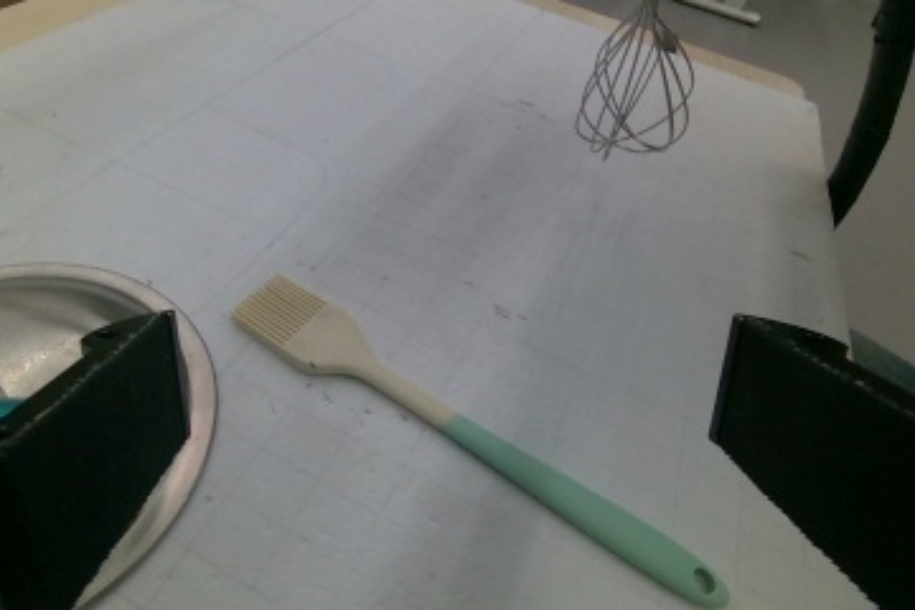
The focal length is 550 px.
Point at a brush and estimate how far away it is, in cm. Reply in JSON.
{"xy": [306, 329], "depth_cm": 22.3}
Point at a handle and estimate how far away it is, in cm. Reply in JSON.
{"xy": [631, 540], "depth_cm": 18.6}
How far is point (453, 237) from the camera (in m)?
0.284
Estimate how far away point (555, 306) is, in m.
0.262
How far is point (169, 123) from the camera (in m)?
0.314
